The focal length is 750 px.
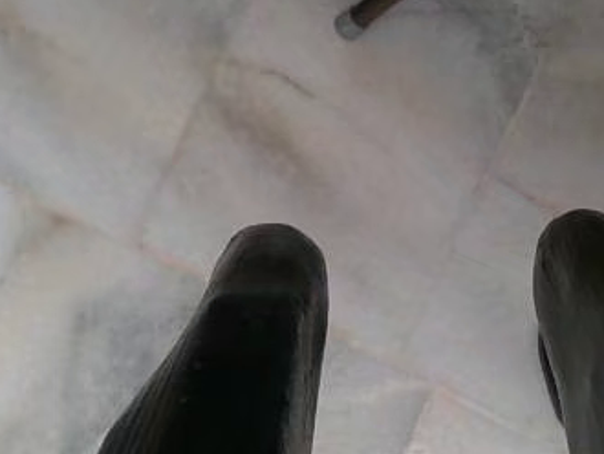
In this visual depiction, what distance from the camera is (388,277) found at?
66.6 centimetres

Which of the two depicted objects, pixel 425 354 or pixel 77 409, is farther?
pixel 77 409

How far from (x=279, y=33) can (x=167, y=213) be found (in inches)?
7.92

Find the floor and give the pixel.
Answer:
[68,4]

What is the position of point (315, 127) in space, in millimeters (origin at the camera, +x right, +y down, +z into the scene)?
(13, -93, 696)

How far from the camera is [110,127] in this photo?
2.470ft

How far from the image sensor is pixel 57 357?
0.750m

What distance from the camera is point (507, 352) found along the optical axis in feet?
2.081

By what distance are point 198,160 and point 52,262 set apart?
0.587ft

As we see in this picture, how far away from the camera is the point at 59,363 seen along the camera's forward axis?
0.749 meters

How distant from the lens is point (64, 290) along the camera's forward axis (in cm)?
75.3

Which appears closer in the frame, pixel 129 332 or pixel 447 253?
pixel 447 253

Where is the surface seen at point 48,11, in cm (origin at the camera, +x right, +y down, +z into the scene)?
(-25.7, -22.0, 78.8)

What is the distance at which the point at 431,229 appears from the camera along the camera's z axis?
2.164ft

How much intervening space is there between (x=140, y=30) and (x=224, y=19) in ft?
0.289

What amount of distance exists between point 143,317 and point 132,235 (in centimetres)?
8.0

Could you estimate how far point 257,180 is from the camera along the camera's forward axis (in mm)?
707
